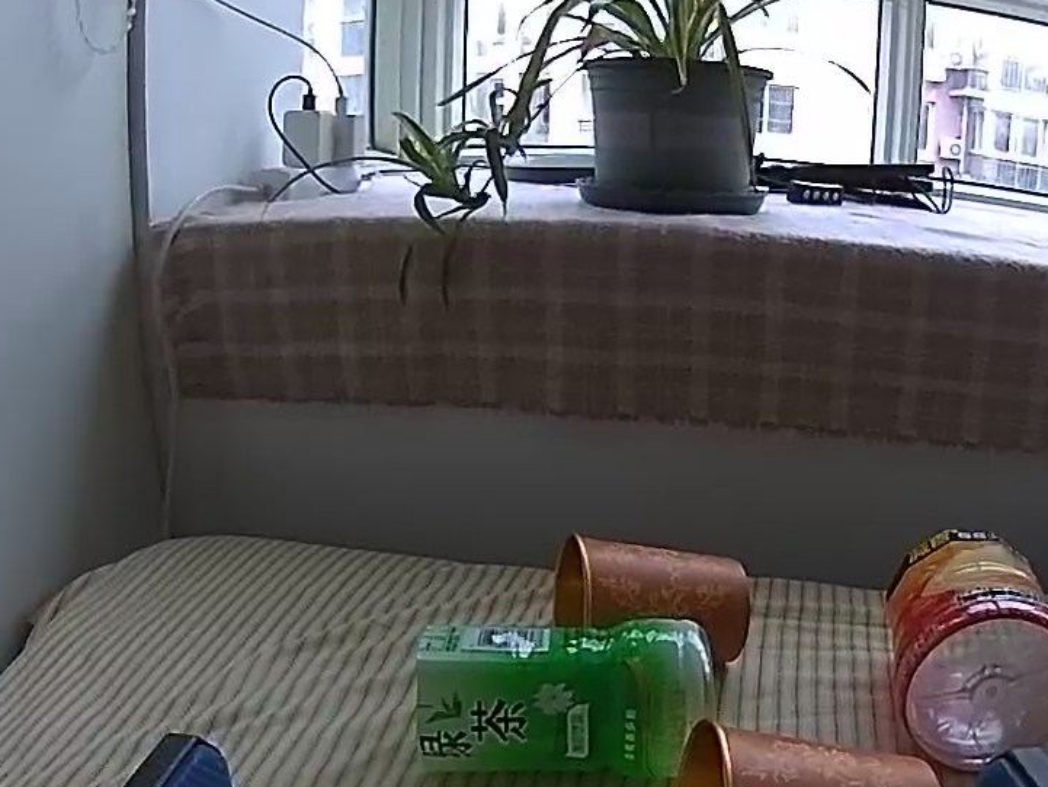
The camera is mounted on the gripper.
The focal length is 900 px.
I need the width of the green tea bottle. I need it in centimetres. ~5.8 centimeters
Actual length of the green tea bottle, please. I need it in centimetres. ~11.5 centimeters
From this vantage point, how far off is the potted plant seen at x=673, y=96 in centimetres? ~60.3 centimeters
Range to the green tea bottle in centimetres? ~33.5 centimeters
